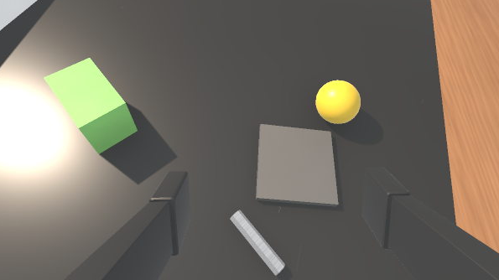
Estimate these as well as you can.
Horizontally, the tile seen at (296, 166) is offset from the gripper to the right.
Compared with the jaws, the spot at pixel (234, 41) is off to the left.
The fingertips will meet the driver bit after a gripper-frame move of one centimetre to the left, seven centimetres down and six centimetres forward.
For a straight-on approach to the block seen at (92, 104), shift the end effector twelve centimetres to the left and three centimetres up.
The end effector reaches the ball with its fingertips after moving six centimetres to the right, two centimetres up and twelve centimetres forward.
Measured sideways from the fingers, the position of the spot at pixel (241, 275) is two centimetres to the left.
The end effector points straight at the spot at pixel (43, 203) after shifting sixteen centimetres to the left and four centimetres down.
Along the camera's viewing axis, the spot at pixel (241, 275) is twenty centimetres out.
